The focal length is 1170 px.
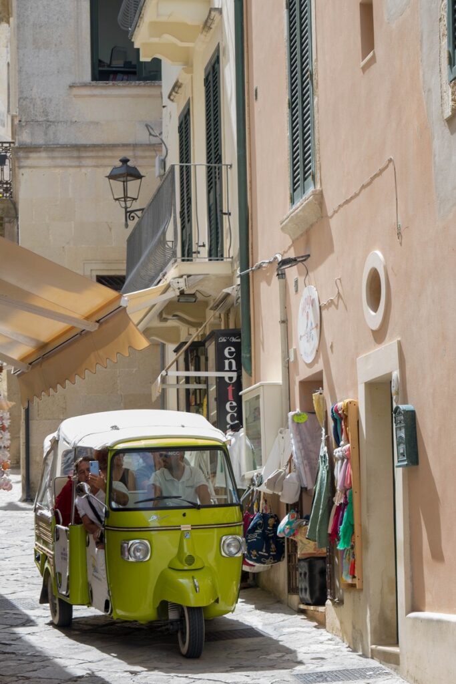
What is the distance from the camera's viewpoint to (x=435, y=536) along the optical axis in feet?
27.1

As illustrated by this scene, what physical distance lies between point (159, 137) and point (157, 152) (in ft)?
9.22

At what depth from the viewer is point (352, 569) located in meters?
9.91

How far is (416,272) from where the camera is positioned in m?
8.62

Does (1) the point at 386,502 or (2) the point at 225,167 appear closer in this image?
(1) the point at 386,502

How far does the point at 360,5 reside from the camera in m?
9.88

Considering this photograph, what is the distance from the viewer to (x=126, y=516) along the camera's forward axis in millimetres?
10328

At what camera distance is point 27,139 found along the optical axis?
25141 millimetres

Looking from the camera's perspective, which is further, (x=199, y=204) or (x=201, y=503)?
(x=199, y=204)

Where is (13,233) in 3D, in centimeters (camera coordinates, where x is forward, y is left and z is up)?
(3209, 586, 297)

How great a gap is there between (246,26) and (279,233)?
3.00 metres

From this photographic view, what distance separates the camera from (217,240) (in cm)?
1605

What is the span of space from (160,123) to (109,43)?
2846 millimetres

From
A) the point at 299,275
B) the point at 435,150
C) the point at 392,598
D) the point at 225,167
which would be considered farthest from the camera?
the point at 225,167

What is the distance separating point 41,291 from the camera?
10.1 meters

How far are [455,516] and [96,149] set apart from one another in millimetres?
18433

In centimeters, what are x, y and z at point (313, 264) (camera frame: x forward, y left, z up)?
(1173, -85, 77)

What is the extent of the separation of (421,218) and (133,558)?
3.88m

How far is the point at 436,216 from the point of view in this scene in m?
8.16

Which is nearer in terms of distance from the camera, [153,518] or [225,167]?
[153,518]

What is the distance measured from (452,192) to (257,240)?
20.7 feet

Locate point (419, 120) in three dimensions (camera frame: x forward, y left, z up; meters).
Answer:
(8.50, -1.39, 1.60)

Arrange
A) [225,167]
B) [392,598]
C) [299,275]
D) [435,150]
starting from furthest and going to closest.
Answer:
1. [225,167]
2. [299,275]
3. [392,598]
4. [435,150]
